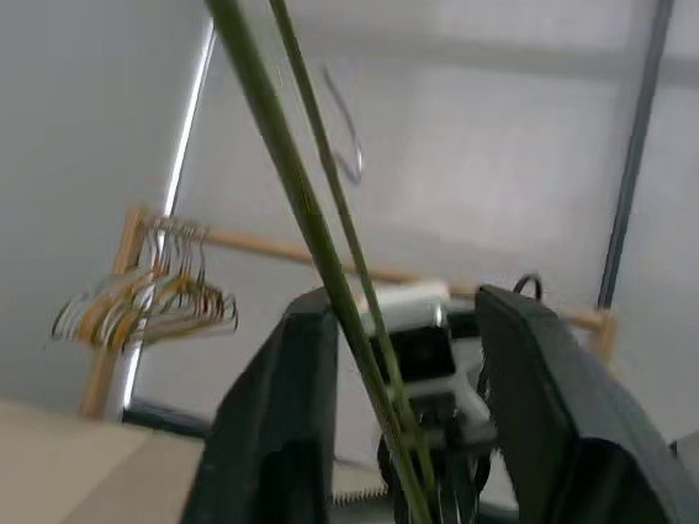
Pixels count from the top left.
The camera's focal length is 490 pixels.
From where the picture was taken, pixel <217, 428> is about 7cm away.
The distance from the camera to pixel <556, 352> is 7cm.
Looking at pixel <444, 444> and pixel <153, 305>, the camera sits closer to pixel <444, 444>.
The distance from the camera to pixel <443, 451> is 22cm.
